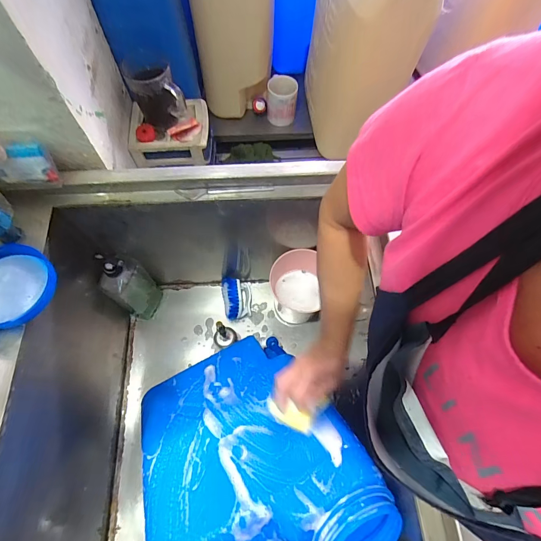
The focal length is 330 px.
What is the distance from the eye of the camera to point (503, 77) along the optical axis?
183 millimetres

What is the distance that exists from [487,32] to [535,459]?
0.95m

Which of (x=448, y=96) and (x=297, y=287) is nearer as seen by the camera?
(x=448, y=96)

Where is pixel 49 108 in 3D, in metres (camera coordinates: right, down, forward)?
(-0.308, -0.225, 0.453)

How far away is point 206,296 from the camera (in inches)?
36.19

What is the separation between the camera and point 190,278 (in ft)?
2.98

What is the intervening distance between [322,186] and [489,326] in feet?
1.36

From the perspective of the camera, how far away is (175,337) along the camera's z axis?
2.832 feet

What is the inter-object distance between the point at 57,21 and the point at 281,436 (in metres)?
0.69

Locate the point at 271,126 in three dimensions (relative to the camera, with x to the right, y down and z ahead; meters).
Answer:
(0.002, -0.418, 0.947)

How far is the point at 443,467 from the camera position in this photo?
234 mm

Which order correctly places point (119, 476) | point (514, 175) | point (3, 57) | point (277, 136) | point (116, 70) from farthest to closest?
1. point (277, 136)
2. point (119, 476)
3. point (116, 70)
4. point (3, 57)
5. point (514, 175)

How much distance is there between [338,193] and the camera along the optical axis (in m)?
0.41

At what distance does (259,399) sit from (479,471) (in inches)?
14.96

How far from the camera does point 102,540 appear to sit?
0.69m

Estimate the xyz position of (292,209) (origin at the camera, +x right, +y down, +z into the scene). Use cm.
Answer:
(4.0, -11.2, 60.1)

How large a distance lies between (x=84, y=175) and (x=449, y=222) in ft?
1.79

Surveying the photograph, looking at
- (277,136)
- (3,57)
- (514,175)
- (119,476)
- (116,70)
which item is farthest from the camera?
(277,136)

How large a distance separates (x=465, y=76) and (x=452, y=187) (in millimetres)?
64

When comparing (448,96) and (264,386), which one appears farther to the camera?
(264,386)

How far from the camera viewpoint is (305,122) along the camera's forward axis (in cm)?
97.6

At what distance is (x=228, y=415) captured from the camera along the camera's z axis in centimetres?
54.7
